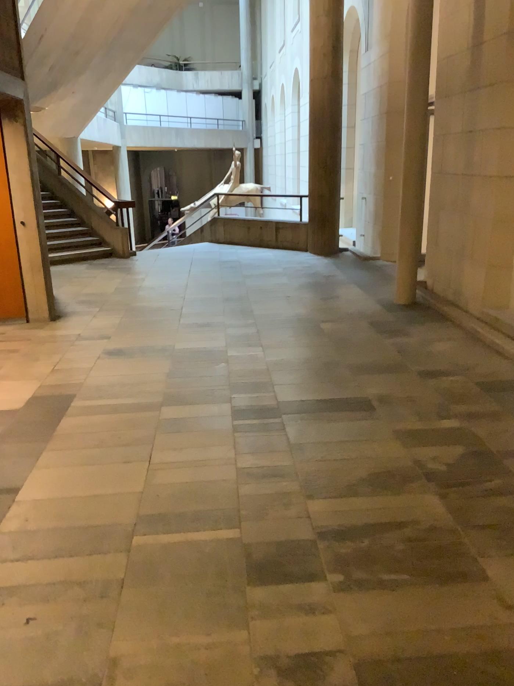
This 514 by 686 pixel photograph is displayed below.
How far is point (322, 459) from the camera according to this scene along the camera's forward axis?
3090 mm

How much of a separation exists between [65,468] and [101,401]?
2.90ft

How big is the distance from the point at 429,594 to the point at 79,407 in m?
2.52

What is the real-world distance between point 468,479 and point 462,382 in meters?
1.34

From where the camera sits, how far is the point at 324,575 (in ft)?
7.24

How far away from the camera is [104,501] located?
9.00 ft

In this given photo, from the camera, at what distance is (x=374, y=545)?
2.38 metres

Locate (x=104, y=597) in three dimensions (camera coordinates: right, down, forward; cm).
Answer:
(-55, 91, 212)

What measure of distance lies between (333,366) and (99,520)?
2.33 metres

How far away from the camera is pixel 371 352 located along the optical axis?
15.5 ft

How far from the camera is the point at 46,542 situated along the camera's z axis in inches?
96.5

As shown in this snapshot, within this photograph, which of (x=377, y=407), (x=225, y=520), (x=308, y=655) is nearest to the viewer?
(x=308, y=655)

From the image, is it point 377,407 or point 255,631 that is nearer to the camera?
point 255,631

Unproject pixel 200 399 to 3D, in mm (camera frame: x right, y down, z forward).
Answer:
(-374, 374, 3917)

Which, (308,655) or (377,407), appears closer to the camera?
(308,655)

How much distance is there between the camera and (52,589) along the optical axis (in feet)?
7.13

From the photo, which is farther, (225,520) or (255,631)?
(225,520)

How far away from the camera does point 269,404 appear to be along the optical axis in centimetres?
381

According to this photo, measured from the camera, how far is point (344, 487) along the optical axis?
111 inches

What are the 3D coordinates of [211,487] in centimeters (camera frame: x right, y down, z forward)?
(-22, 70, 284)

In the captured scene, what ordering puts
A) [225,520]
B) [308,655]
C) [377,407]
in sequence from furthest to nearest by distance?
1. [377,407]
2. [225,520]
3. [308,655]

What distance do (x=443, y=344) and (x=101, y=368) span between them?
276 cm

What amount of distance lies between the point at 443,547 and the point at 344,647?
2.26ft
